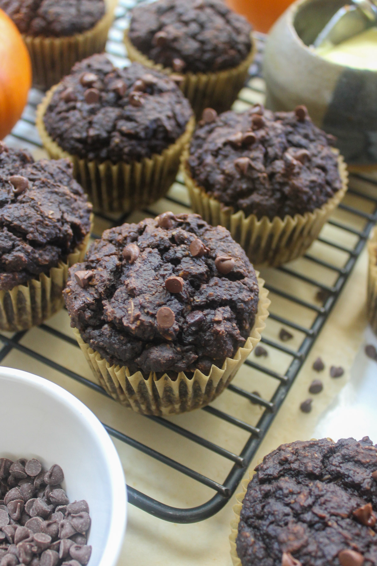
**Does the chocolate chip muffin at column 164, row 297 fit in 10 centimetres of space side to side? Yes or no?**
yes

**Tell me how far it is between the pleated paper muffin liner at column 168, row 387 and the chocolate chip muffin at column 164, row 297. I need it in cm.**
About 3.2 centimetres, straight-line.

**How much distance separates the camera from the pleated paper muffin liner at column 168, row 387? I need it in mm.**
Close to 262 millimetres.

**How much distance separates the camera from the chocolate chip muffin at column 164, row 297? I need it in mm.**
It's about 258 millimetres away.

